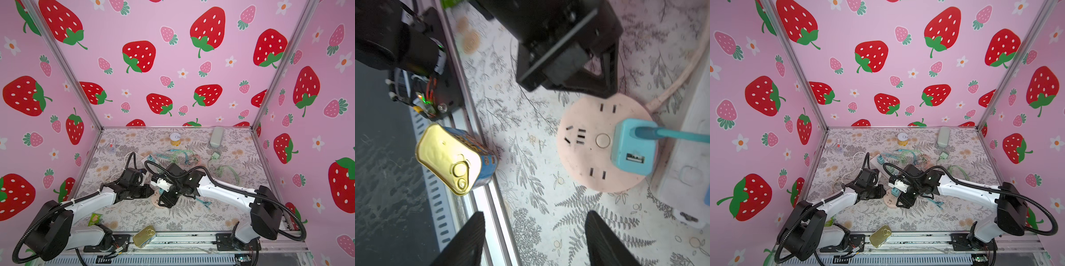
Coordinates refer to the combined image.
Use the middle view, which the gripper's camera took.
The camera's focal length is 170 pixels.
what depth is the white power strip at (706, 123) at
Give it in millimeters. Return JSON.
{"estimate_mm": 151}
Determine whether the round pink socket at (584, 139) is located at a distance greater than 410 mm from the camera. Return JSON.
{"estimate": false}
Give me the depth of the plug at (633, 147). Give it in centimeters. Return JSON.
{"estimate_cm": 13.4}
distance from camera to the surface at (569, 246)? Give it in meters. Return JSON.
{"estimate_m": 0.219}
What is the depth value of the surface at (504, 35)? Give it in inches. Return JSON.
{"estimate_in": 10.6}
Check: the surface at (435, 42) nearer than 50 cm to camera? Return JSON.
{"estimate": true}
